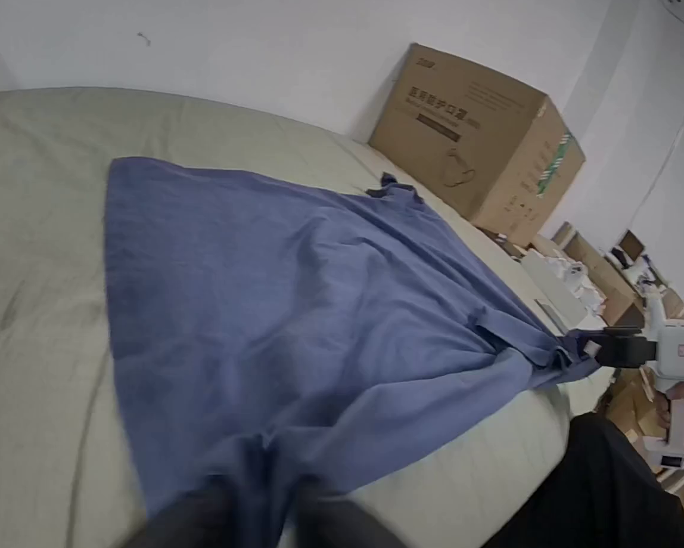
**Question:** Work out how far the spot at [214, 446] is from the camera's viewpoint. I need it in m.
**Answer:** It's about 0.148 m away.

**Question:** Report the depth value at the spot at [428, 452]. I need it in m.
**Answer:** 0.224 m, roughly.

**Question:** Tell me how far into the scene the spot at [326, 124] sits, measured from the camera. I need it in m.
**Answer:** Around 1.245 m.

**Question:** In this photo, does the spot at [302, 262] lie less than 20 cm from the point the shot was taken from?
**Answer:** nope

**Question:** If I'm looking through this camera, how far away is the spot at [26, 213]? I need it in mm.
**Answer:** The depth is 219 mm.

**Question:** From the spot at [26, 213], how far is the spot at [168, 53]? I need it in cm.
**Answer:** 84.5 cm or so.

